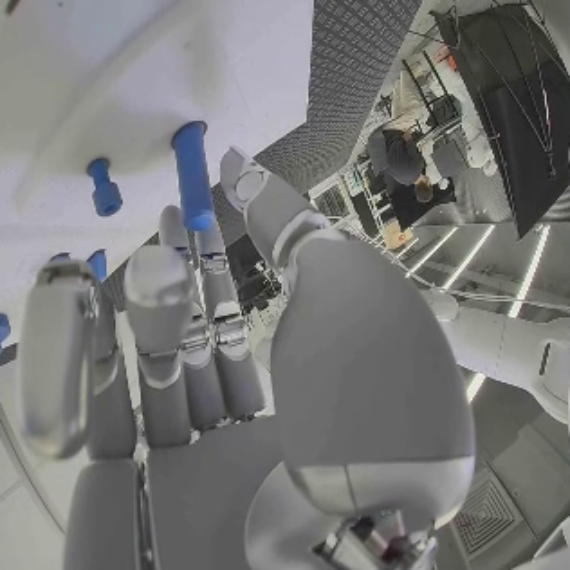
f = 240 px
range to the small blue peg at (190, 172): 10.8 cm
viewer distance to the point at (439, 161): 192.1 cm
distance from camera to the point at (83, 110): 6.1 cm
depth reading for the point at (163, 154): 12.0 cm
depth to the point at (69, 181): 8.2 cm
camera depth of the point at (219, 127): 13.5 cm
